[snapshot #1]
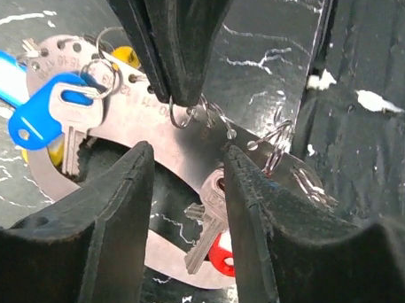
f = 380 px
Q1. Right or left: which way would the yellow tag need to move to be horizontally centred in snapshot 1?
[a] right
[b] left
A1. a

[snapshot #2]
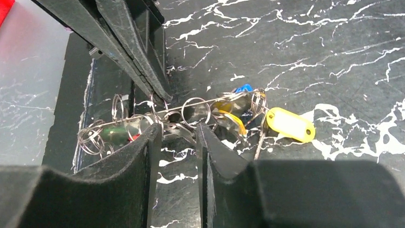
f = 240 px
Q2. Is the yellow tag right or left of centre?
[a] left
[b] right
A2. b

